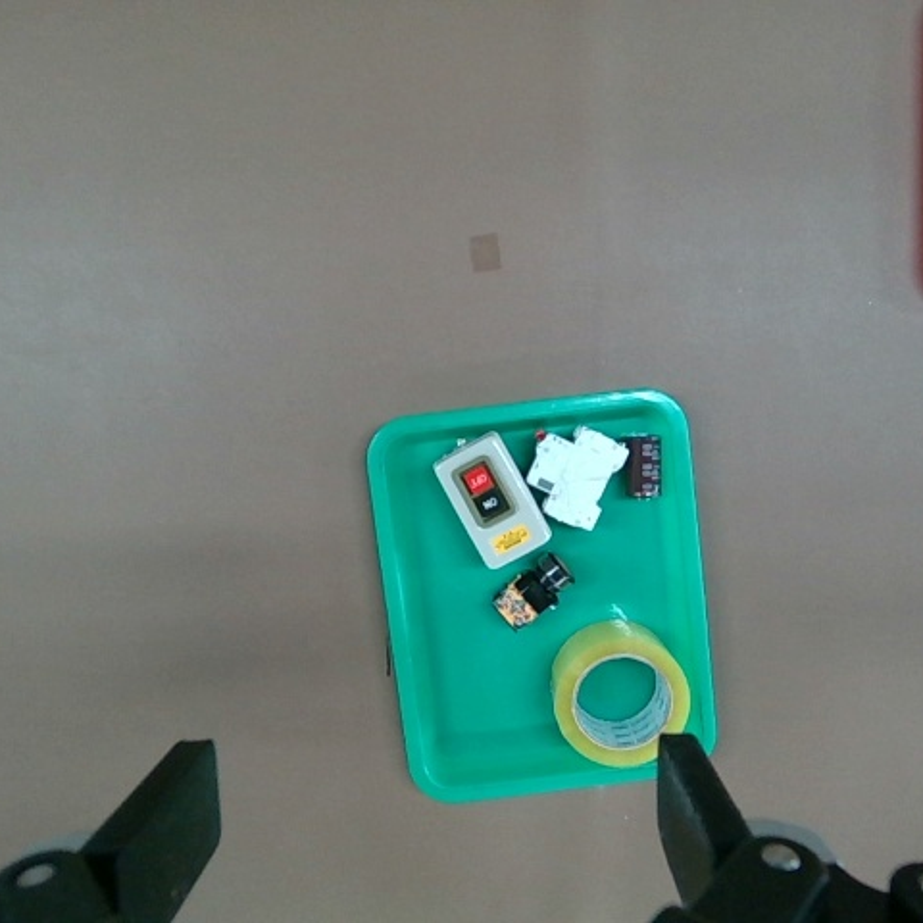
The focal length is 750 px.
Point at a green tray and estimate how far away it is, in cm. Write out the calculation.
Position in the image: (485, 739)
Endpoints: (522, 404), (567, 788)
Size in pixels = sqrt((567 - 522)^2 + (788 - 404)^2) = 387 px
Physical size: about 33.0 cm
Distance = focal length * physical size / size in pixels = 750 * 33.0 / 387 = 64.0 cm
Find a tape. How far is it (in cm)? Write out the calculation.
Position in the image: (612, 741)
Endpoints: (568, 741), (663, 646)
Size in pixels = sqrt((663 - 568)^2 + (741 - 646)^2) = 134 px
Physical size: about 11.1 cm
Distance = focal length * physical size / size in pixels = 750 * 11.1 / 134 = 62.1 cm
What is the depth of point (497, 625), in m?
0.65
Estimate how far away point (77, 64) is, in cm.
60.2
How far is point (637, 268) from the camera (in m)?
0.62
